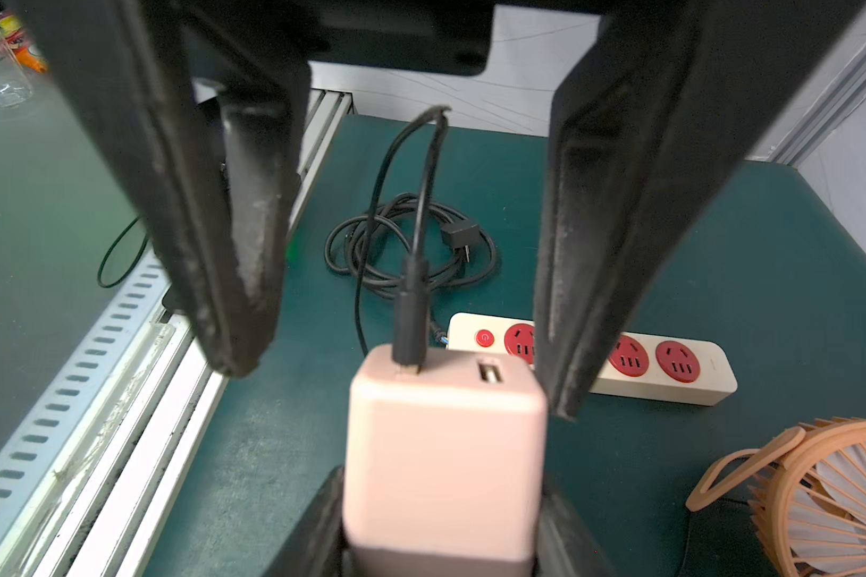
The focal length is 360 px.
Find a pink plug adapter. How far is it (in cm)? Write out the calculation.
Position in the image: (445, 428)
Edge pixels: (345, 467), (540, 485)
Size in pixels = sqrt((540 - 345)^2 + (485 - 467)^2) = 196 px
True size: about 4.0 cm
Distance from the camera = focal length * true size / size in pixels = 360 * 4.0 / 196 = 7.3 cm
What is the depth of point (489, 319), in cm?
33.6
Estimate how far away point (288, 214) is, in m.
0.10
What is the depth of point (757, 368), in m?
0.37
